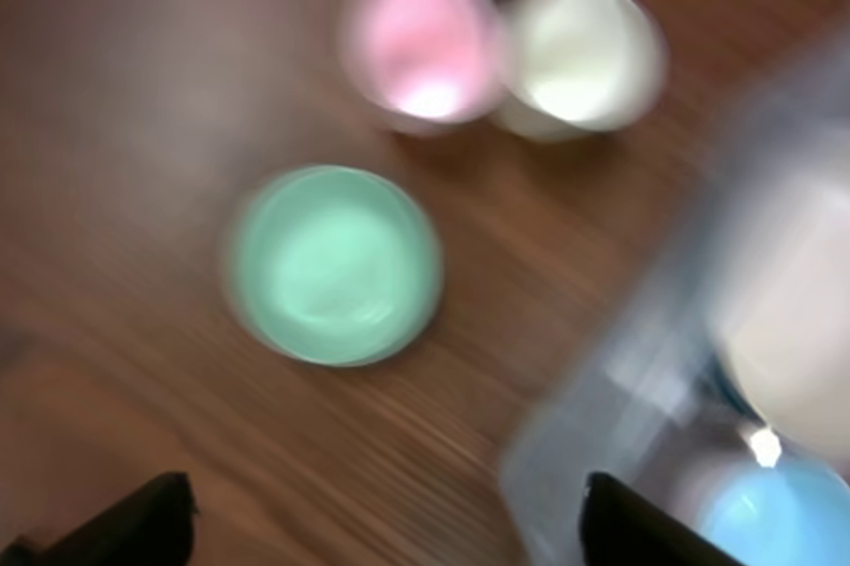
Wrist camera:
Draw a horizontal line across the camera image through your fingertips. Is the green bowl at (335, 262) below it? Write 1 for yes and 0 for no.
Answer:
0.
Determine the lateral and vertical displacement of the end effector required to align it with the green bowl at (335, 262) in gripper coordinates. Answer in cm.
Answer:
The gripper should go 3.8 centimetres left and 6.6 centimetres down.
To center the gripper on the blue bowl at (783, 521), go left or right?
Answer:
Going by the photo, right.
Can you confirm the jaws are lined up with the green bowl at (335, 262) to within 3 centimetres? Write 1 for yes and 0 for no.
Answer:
0
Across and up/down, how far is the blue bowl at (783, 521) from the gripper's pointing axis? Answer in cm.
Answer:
The sideways and vertical offset from the gripper's axis to the blue bowl at (783, 521) is 29.0 centimetres right and 24.7 centimetres down.
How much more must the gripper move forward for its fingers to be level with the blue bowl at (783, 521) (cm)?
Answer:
About 22.0 centimetres, forward only.
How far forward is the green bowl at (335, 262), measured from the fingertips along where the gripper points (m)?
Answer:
0.278 metres from the fingertips.
